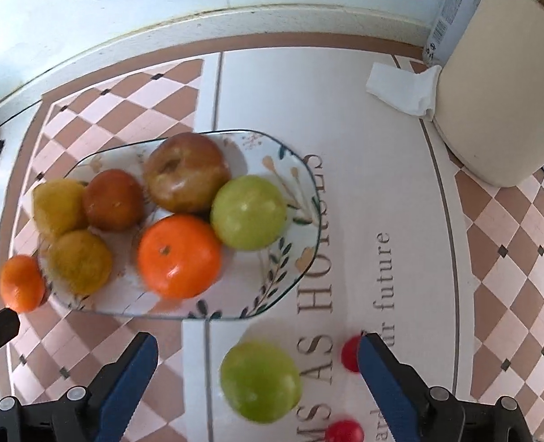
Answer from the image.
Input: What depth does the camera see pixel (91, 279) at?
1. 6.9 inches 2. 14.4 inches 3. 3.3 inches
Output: 1
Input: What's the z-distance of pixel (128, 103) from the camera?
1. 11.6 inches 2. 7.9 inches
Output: 1
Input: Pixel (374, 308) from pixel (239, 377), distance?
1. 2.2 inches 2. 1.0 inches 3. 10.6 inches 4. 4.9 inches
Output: 4
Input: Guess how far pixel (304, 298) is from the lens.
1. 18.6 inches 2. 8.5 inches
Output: 2
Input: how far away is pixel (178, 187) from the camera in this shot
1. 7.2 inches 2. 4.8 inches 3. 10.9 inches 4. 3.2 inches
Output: 1
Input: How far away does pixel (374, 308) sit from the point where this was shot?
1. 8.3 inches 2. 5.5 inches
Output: 1
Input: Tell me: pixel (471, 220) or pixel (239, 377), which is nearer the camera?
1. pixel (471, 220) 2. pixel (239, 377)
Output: 2
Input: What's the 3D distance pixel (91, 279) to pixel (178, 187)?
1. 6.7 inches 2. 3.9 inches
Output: 2
